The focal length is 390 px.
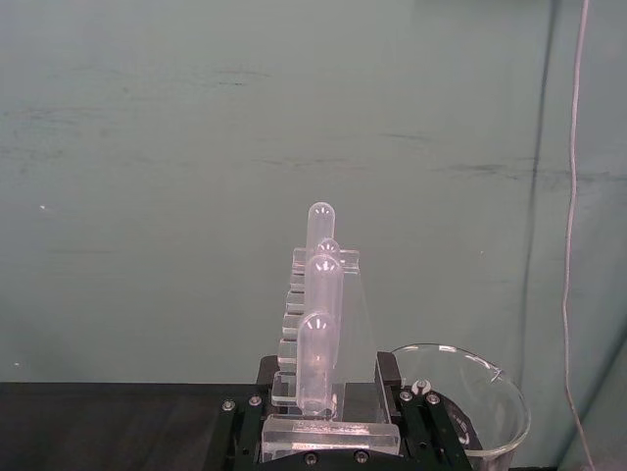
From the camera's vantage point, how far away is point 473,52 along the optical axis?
61.0 centimetres

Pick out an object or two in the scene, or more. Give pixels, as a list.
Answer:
- tall acrylic stand (329, 342)
- wide glass vessel (469, 398)

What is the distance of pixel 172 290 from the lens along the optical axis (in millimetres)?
773

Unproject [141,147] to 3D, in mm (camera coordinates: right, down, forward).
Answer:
(-290, -152, 654)

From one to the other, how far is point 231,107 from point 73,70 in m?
0.25

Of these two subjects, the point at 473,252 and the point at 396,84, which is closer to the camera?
the point at 396,84

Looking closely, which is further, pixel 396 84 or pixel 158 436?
pixel 396 84

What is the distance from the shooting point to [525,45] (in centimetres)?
60.9

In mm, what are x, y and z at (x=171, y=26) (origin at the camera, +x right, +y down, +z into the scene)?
(-212, -318, 580)

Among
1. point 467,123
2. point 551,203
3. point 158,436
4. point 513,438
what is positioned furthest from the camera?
point 551,203

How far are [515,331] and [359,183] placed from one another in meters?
0.52

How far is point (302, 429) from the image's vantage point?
0.12 metres

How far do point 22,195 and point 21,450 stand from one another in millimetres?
518

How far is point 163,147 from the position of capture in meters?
0.66

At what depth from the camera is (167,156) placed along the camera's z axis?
662 millimetres

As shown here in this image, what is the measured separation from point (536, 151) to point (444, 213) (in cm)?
19.0

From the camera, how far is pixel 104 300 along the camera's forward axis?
77.4 centimetres

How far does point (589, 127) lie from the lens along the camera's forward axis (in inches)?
26.24
